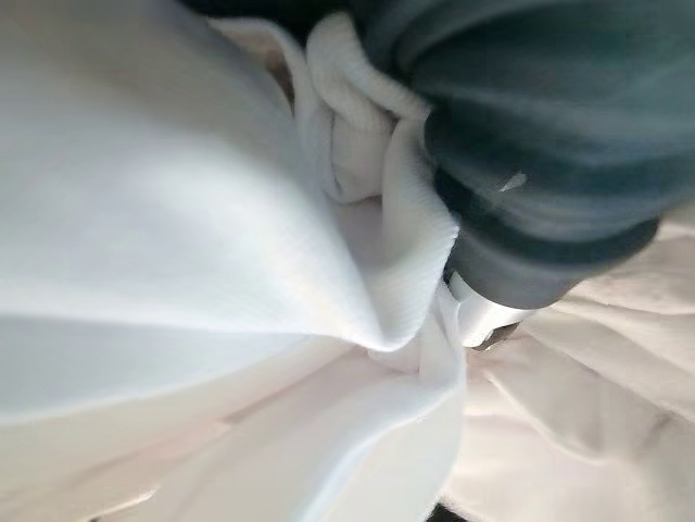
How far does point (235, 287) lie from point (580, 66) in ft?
0.306

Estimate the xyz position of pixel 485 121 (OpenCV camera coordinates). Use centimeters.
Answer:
(3.0, -3.7, 8.0)

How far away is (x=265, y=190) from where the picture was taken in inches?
3.49

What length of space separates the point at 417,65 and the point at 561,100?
0.032 meters

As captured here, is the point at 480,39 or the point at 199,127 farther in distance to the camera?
the point at 199,127

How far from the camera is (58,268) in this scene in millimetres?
89

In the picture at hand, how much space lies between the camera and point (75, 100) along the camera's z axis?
79 millimetres

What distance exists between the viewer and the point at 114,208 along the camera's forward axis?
8.7 centimetres

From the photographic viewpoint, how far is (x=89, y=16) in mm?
86

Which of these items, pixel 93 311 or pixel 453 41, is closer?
pixel 453 41

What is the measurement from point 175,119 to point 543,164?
91mm

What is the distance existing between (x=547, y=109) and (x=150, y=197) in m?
0.097

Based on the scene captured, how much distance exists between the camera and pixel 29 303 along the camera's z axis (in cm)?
8.9

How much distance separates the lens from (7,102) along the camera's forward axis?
6.8cm

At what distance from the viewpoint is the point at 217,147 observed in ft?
0.284

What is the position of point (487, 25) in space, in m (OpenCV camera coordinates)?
(0.023, -0.045, 0.060)

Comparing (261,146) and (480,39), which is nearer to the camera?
(480,39)

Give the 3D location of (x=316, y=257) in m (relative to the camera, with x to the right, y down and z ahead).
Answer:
(-0.010, -0.005, 0.082)

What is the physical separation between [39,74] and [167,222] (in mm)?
41

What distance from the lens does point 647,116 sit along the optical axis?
6.8 cm
